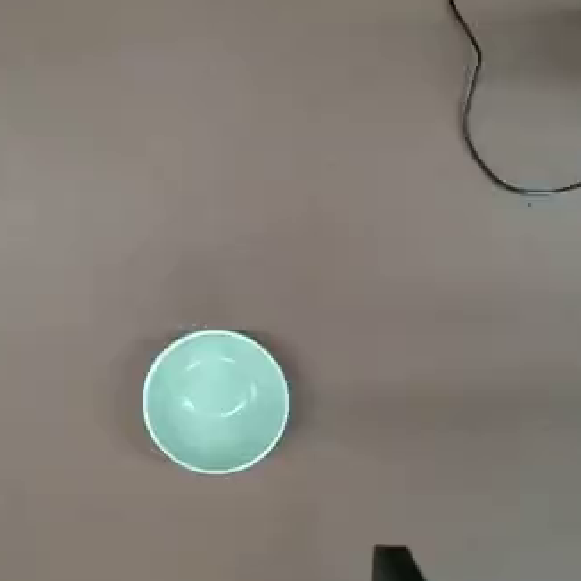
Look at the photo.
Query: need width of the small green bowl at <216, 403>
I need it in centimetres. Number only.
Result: 12.5
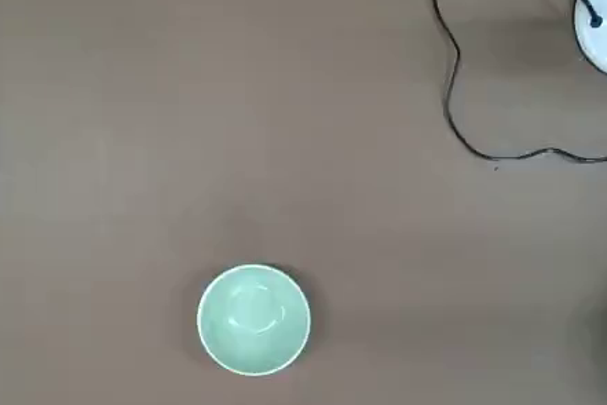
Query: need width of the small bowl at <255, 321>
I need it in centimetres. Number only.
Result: 12.5
